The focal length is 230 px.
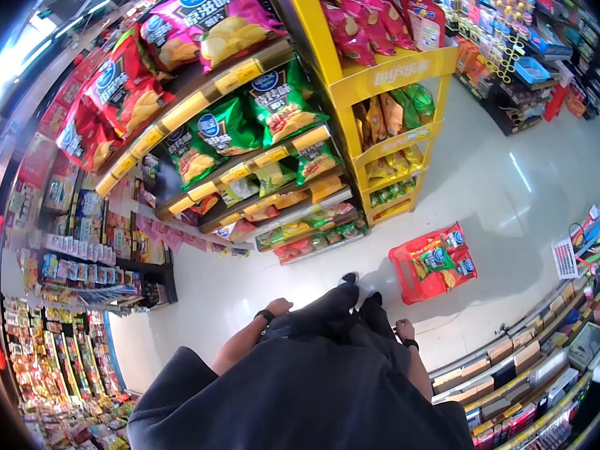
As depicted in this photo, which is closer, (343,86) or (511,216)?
(343,86)

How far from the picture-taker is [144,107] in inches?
12.74

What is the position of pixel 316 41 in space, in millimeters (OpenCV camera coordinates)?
(24, -316, 304)

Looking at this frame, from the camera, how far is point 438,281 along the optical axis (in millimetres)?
890

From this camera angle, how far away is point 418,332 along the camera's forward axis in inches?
49.00

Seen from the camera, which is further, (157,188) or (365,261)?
(365,261)

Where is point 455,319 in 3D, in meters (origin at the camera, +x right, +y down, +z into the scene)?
(1.116, 0.694, 1.288)

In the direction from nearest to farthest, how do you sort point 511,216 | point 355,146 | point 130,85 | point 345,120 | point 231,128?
point 130,85, point 231,128, point 345,120, point 355,146, point 511,216

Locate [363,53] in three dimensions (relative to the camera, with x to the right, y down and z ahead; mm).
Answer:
(141, -387, 399)

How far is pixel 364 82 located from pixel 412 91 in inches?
8.77

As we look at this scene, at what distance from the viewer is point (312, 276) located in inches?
66.65

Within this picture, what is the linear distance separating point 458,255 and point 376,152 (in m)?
0.612

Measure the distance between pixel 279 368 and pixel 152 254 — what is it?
200.8cm

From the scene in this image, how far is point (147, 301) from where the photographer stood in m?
1.626

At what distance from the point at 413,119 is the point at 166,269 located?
2.247 meters

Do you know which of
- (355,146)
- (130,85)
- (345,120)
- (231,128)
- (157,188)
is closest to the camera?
(130,85)

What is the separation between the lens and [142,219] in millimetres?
594

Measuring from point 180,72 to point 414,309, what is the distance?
1.728 meters

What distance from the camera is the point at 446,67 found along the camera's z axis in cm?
37.6

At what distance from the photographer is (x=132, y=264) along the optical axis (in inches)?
62.66

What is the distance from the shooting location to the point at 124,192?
0.529 meters

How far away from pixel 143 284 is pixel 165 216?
1.416 meters

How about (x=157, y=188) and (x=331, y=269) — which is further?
(x=331, y=269)
